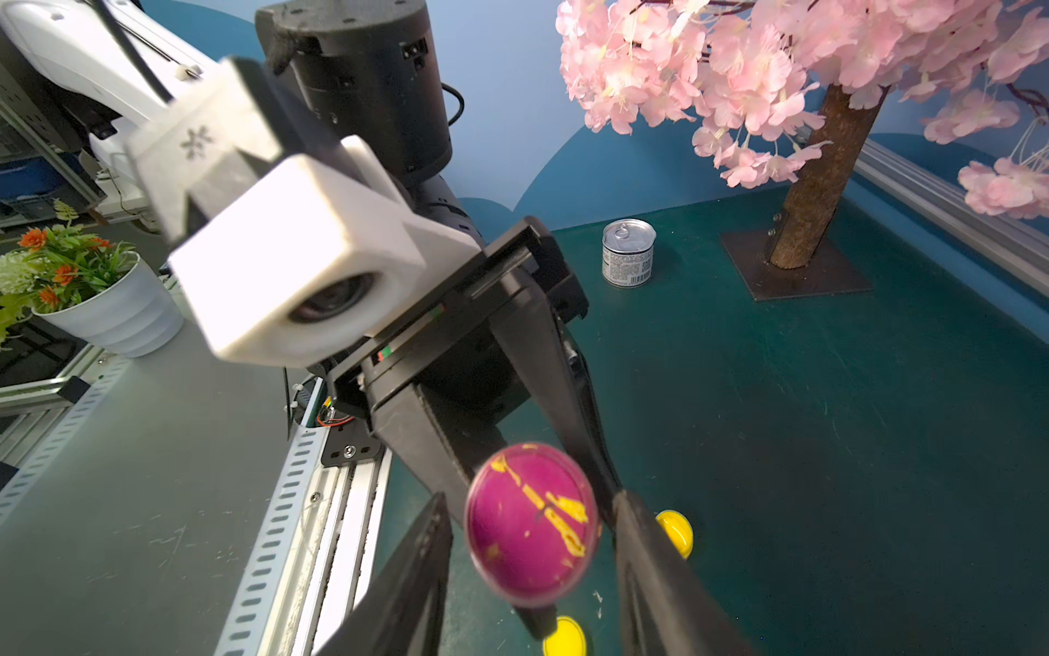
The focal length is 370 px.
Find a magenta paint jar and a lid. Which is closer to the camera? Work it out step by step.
Magenta paint jar: pixel (533, 520), depth ~ 9.0 cm
Lid: pixel (628, 235), depth ~ 53.6 cm
Comparison: 9.0 < 53.6
Answer: magenta paint jar
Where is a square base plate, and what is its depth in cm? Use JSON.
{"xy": [828, 276], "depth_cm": 49.9}
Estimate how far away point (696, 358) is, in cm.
44.8
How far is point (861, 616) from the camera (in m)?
0.275
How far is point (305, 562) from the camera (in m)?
0.358
